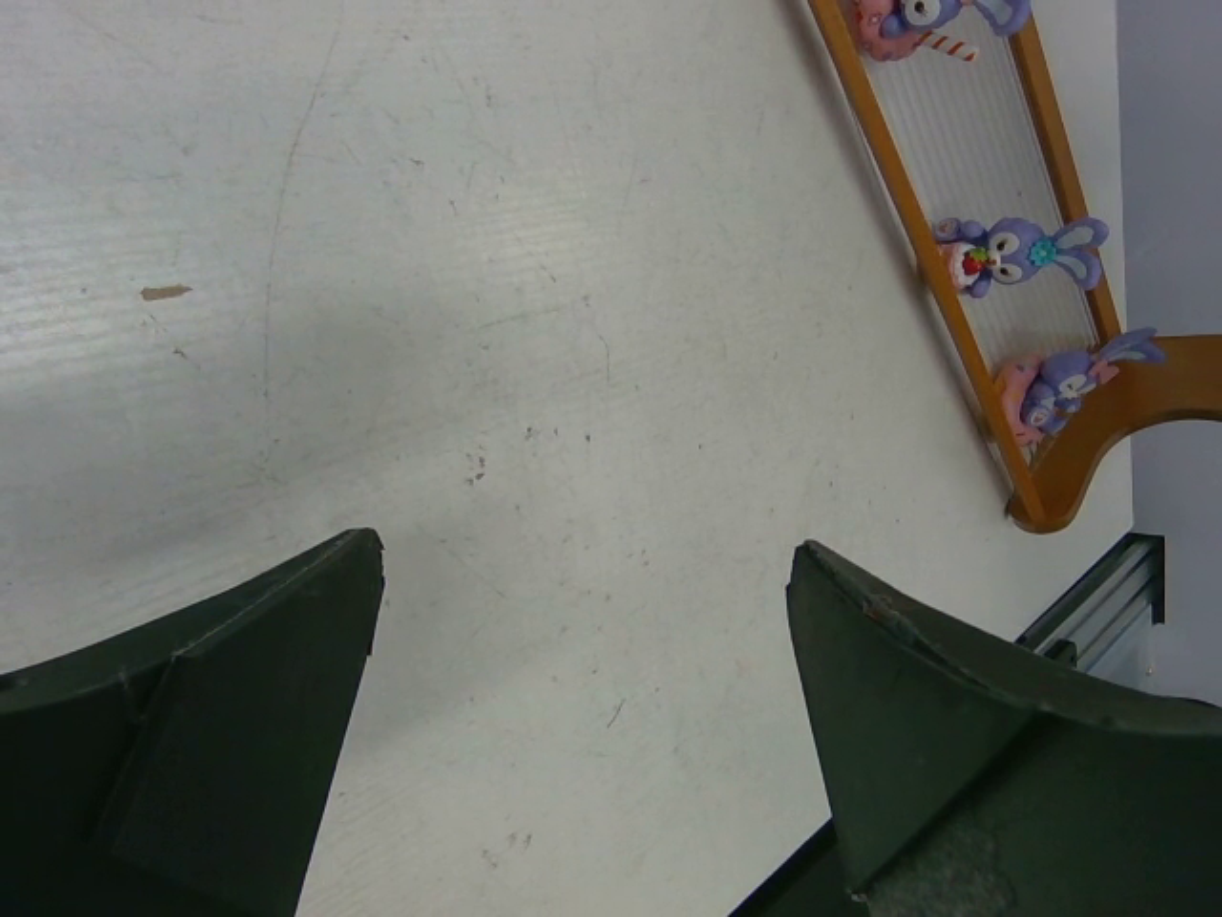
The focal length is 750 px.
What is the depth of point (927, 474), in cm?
46.3
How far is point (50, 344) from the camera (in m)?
0.195
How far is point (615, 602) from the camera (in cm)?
31.9
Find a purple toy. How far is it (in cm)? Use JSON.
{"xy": [1007, 253], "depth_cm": 41.2}
